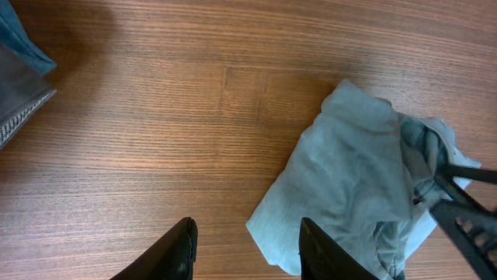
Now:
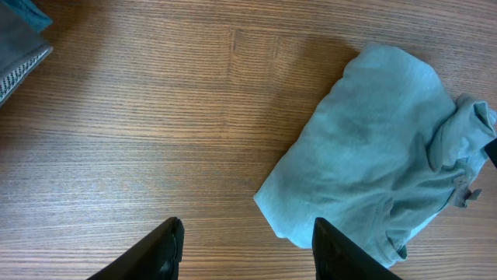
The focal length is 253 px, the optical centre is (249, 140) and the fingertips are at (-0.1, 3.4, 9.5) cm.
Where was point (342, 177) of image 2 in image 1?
[325, 204]
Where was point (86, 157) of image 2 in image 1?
[83, 188]
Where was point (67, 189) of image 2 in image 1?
[62, 220]
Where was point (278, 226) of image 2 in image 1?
[268, 253]
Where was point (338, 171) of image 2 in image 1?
[322, 198]
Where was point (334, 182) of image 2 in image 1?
[319, 208]
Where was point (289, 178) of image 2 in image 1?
[277, 205]
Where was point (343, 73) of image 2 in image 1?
[321, 107]
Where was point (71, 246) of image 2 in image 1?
[64, 278]
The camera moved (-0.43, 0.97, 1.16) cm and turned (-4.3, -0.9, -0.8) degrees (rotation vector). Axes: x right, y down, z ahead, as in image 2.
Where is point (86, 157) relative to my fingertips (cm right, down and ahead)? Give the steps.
Match in image 1: (83, 188)
Lens distortion: small
With the camera's turn undone = (83, 188) rotated by (4.3, 0.9, 0.8) degrees = (90, 166)
Disparity in y = 166 - 157 = 9 px, too small to triangulate
Estimated depth ~ 22.0 cm
Right of the camera = (x - centre x) * depth / focal length = (86 - 249) * 22.0 / 253 = -14.2 cm
Down from the camera = (y - centre y) * depth / focal length = (157 - 140) * 22.0 / 253 = 1.5 cm
From the fingertips = (right, down, depth) - fingertips = (-14.2, 1.5, 22.0) - (-0.1, 3.4, 9.5) = (-14.1, -1.9, 12.5) cm
If I closed now, would that point be between the fingertips? no
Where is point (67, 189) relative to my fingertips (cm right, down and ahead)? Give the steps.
Match in image 1: (62, 220)
Lens distortion: small
With the camera's turn undone = (62, 220) rotated by (4.3, 0.9, 0.8) degrees = (71, 196)
Disparity in y = 196 - 189 = 7 px, too small to triangulate
Estimated depth ~ 22.7 cm
Right of the camera ~ -16.6 cm
Down from the camera ~ 4.4 cm
From the fingertips = (right, down, depth) - fingertips = (-16.6, 4.4, 22.7) - (-0.1, 3.4, 9.5) = (-16.5, 1.0, 13.2) cm
If I closed now, would that point be between the fingertips? no
